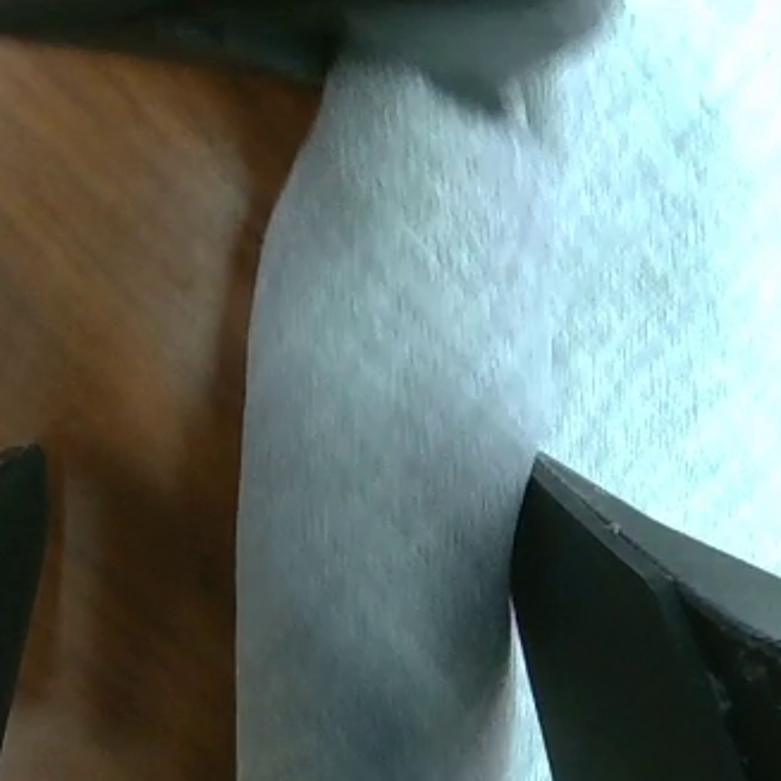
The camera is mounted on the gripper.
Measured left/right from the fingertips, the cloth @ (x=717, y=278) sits 81 millimeters right.
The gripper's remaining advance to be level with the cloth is 37 millimeters.
